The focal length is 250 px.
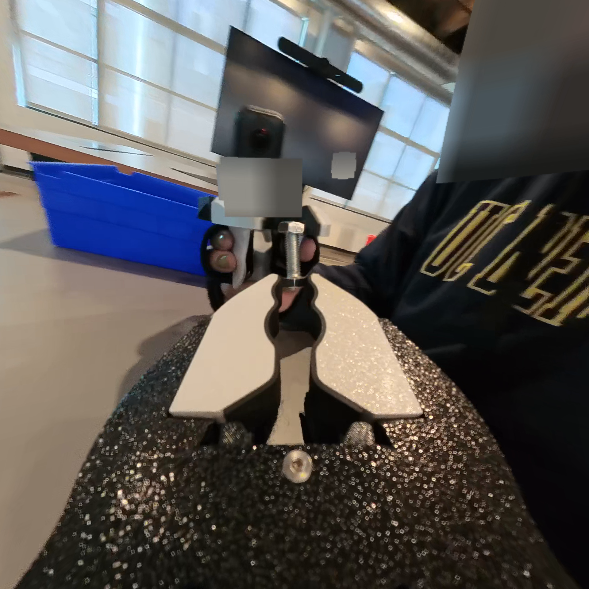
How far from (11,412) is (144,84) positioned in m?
4.334

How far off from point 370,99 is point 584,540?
15.282ft

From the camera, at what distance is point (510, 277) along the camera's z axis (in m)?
0.194

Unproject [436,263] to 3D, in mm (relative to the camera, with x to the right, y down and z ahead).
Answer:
(149, -32, 259)

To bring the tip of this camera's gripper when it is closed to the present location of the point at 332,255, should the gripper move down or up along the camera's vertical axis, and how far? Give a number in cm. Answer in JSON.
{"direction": "up", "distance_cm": 65.3}

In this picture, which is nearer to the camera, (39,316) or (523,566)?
(523,566)

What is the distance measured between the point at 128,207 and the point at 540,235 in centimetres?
43.5

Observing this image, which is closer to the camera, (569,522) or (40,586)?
(40,586)

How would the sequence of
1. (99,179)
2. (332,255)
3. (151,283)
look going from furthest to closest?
(332,255), (99,179), (151,283)

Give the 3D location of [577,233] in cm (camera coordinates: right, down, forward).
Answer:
(19.5, -4.2, 17.0)

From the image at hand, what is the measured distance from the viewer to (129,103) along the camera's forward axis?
3.126m

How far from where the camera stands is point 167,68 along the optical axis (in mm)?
3068

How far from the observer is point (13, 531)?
0.107 meters

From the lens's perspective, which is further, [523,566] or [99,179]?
[99,179]

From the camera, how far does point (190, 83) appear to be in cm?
318.1

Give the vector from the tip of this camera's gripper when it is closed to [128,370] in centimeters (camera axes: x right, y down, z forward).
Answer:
(-13.3, 7.0, 5.4)

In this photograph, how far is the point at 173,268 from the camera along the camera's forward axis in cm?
38.5

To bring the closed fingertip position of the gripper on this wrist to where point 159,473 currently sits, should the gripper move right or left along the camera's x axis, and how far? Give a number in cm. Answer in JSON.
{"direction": "left", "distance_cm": 2.7}

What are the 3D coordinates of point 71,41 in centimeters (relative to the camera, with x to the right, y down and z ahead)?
(-250.2, -283.6, 277.5)

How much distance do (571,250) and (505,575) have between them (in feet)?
0.716

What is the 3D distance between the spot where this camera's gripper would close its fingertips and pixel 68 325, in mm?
220

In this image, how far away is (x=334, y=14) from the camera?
2.901m

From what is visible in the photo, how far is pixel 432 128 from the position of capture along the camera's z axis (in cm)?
402.7

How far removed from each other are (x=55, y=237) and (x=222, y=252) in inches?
12.26

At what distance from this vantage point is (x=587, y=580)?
14.7 cm

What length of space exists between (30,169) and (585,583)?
4492 mm

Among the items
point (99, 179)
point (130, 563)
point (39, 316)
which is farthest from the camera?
point (99, 179)
